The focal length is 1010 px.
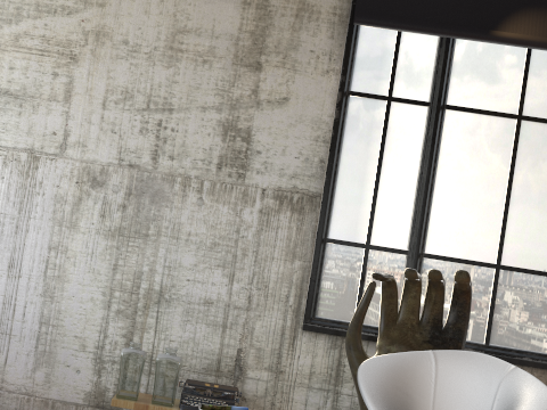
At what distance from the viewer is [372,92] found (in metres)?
7.15

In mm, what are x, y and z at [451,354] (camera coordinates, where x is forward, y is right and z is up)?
(5871, 999, -849)

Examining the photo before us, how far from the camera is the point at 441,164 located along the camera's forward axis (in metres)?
7.15

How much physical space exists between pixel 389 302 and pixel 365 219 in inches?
29.5

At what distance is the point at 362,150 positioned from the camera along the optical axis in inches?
281

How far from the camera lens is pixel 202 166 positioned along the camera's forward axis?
22.9ft

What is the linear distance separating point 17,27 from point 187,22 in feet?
3.93

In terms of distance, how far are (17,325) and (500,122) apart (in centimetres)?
361

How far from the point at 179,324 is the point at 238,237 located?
2.36 ft

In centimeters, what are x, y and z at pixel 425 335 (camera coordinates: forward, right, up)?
(650, 95, -82)

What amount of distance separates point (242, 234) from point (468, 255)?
156 centimetres

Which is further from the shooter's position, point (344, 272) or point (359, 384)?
point (344, 272)

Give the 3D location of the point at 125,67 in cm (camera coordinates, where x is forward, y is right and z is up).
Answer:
(698, -103, 96)

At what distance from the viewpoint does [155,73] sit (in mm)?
6987

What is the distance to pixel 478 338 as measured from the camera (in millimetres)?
7091

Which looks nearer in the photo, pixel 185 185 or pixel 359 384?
pixel 359 384

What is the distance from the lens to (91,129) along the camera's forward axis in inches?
273

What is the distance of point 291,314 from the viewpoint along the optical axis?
694cm

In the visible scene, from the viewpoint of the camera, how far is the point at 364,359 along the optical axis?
6392mm

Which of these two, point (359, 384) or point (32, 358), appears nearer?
point (359, 384)

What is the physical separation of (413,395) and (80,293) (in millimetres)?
2426
